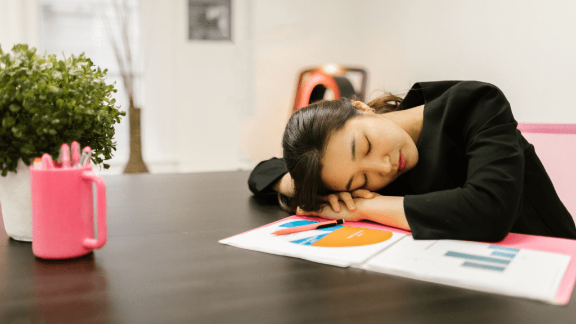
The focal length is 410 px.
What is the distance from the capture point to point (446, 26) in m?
2.37

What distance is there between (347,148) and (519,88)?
61.1 inches

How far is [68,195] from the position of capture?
53 cm

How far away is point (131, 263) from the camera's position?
0.54 meters

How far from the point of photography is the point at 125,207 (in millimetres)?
891

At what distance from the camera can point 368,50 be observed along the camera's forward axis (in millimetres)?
3086

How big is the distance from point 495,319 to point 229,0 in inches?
113

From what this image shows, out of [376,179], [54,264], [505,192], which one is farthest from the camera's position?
[376,179]

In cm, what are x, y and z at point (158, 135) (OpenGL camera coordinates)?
(-91, 18, -286)

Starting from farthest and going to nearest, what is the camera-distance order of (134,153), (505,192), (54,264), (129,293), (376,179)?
(134,153)
(376,179)
(505,192)
(54,264)
(129,293)

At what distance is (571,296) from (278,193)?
2.20ft

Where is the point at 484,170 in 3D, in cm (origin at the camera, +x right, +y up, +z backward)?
(35, -2, -72)

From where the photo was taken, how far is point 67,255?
0.54 metres

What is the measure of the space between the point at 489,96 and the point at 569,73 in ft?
3.88

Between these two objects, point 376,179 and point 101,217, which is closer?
point 101,217

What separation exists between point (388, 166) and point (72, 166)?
0.56m

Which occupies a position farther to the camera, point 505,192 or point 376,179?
point 376,179

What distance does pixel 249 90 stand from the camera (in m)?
2.96

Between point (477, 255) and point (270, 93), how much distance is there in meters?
2.56

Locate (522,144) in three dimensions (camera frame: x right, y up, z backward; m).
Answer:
(0.51, 0.04, -0.88)

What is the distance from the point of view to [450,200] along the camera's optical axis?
0.70 meters

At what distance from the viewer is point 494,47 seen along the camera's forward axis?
6.79ft

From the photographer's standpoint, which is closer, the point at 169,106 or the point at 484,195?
the point at 484,195
